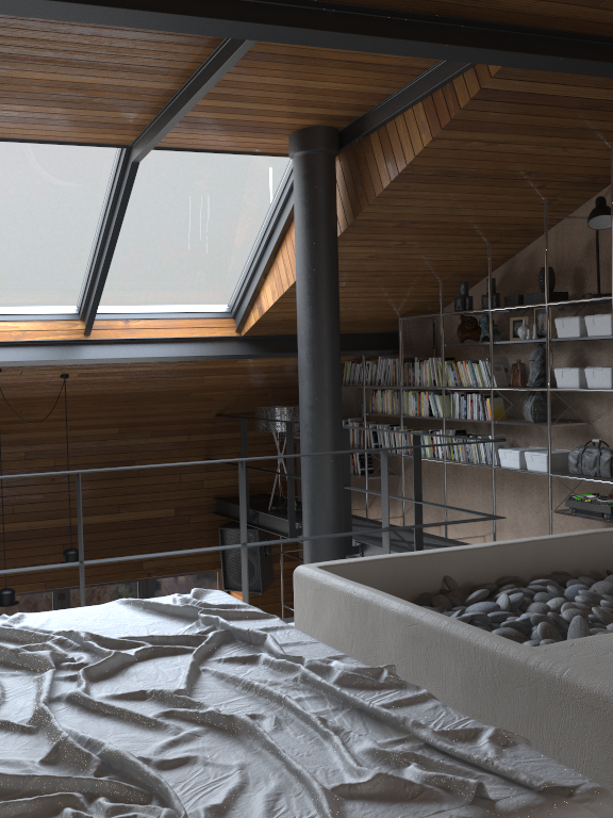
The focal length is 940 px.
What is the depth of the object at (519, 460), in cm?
683.8
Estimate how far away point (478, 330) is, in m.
7.207
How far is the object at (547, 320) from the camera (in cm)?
654.3
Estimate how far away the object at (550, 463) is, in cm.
658.8
